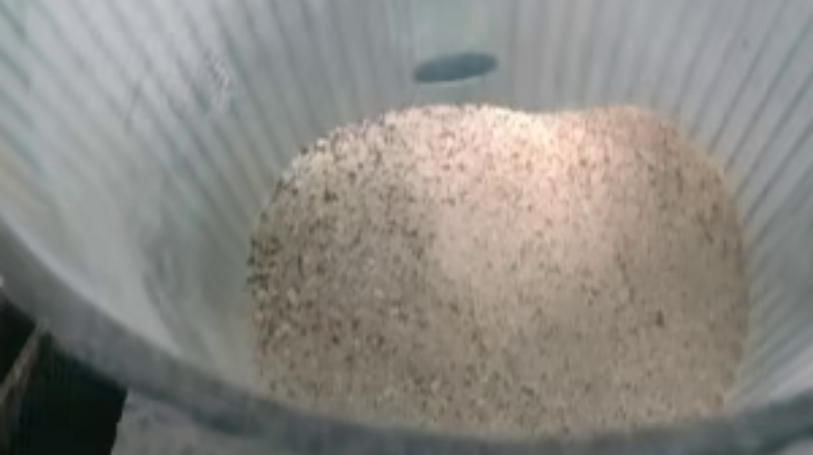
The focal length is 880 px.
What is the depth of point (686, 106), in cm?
15.5
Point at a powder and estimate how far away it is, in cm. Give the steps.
Pixel: (502, 261)
Edges: (250, 272), (743, 272)
Span in the image = 743 − 250 = 493 px
Actual span ≈ 8.9 cm
Depth = focal length × actual span / span in the image = 880 × 8.9 / 493 = 15.9 cm
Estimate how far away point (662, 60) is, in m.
0.153
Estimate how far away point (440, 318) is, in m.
0.156
